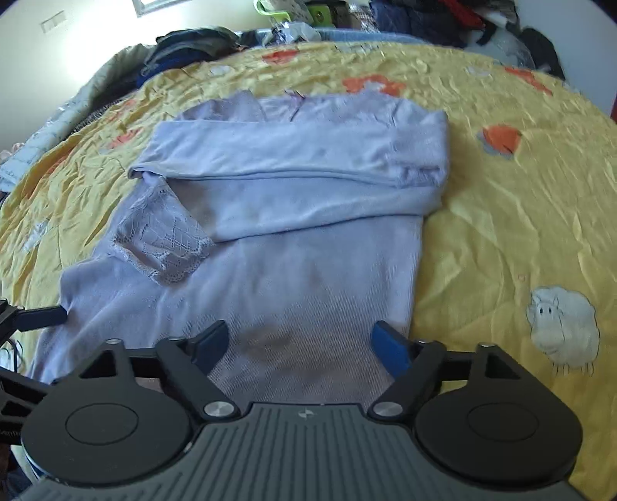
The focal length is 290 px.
For this image, determine the depth of the spot at pixel x=248, y=14. Answer in cm. Number only. 167.6
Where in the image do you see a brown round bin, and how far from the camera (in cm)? brown round bin not found
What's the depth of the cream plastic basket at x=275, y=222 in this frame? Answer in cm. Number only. not visible
Find the yellow printed cotton bedspread. Give the pixel, then the depth in cm. x=501, y=239, 17.9 cm
In this picture, how far from the camera is the spot at pixel x=195, y=140? Answer in cm. Number only. 31.3
